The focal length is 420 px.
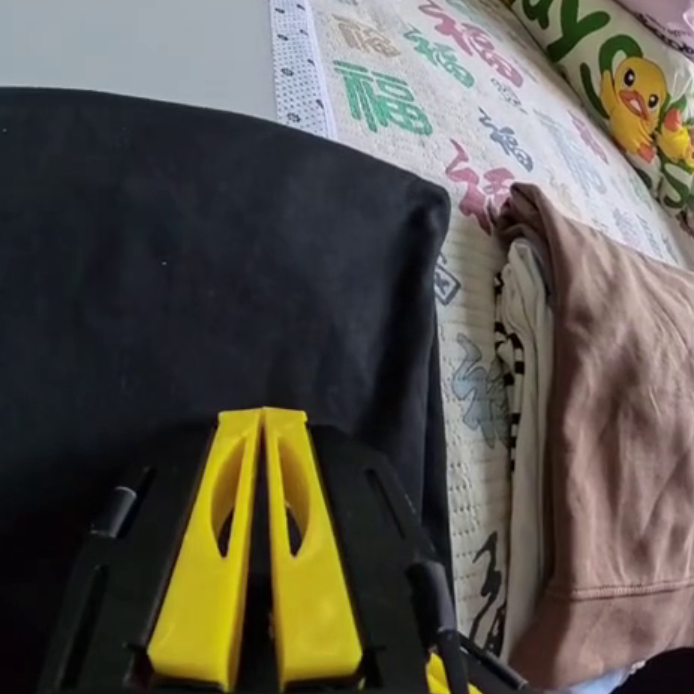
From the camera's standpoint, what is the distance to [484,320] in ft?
1.297

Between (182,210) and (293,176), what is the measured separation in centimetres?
8.8

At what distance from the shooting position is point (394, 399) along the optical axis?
268 mm

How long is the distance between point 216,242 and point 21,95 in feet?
0.591

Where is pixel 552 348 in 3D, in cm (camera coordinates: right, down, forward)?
(18.5, -0.3, 36.3)

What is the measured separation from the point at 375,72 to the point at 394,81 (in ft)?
0.090

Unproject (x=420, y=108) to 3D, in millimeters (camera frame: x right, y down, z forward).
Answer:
(101, -295, 489)

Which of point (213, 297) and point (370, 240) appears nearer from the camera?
point (213, 297)

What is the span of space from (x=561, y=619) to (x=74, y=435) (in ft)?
1.127

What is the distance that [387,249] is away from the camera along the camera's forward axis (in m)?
0.309

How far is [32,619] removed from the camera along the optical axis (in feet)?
0.396

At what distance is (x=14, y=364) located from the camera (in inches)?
6.19

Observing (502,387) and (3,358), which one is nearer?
(3,358)

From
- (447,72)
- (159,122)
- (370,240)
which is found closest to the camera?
(159,122)

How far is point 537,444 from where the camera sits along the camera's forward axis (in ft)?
1.122

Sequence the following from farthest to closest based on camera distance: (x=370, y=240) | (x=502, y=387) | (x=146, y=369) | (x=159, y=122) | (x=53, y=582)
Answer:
(x=502, y=387), (x=370, y=240), (x=159, y=122), (x=146, y=369), (x=53, y=582)

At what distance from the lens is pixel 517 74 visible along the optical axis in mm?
809

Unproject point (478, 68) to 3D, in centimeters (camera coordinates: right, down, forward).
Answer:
(26.0, -50.7, 68.0)

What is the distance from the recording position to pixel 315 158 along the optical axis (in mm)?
299

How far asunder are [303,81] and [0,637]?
493 mm

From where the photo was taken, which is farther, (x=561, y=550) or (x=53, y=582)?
(x=561, y=550)

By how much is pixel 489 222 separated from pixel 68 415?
17.62 inches

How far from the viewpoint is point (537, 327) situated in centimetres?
37.6
